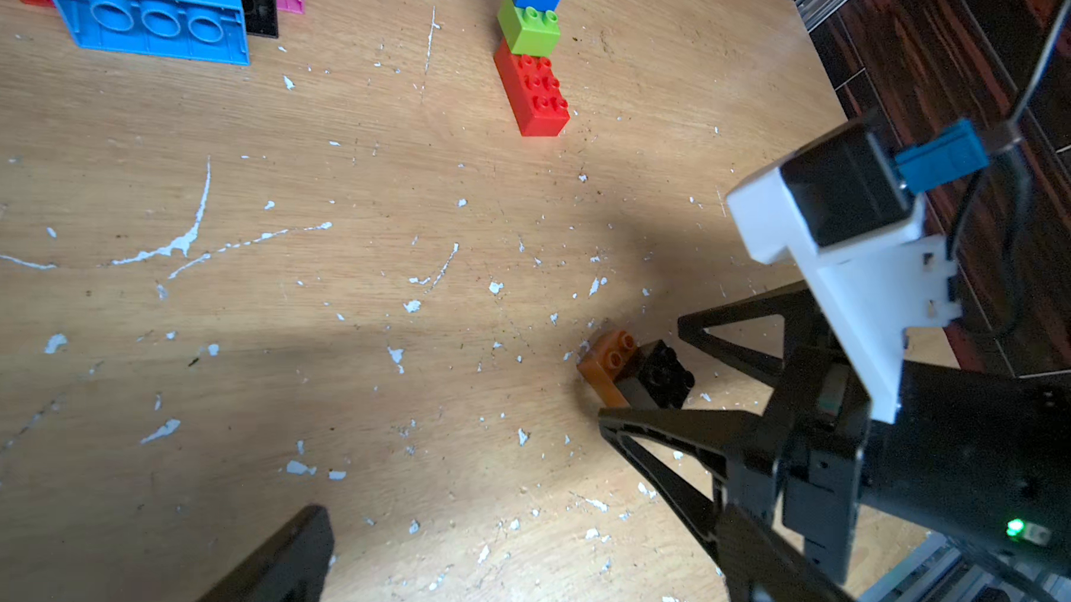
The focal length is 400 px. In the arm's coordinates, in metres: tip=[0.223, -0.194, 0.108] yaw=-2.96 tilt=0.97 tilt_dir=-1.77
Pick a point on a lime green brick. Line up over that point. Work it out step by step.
Lime green brick: pixel (531, 32)
Where the gripper would land: (407, 501)
Gap right in the picture: about 0.045 m
Gap up in the picture: about 0.262 m
Picture right, in the arm's axes = (cos(yaw), sin(yaw)) = (cos(-2.96), sin(-2.96)) = (-0.984, -0.181)
Picture up, in the arm's axes = (-sin(yaw), cos(yaw)) = (0.181, -0.984)
Move = gap right * picture right + gap up * picture up = 0.045 * (-0.984, -0.181) + 0.262 * (0.181, -0.984) = (0.003, -0.266) m
New position = tip + move = (0.223, -0.194) + (0.003, -0.266) = (0.226, -0.460) m
Distance to move = sqrt(0.003^2 + (-0.266)^2) = 0.266 m
Lined up already (within 0.02 m)? 0.266 >= 0.02, so no
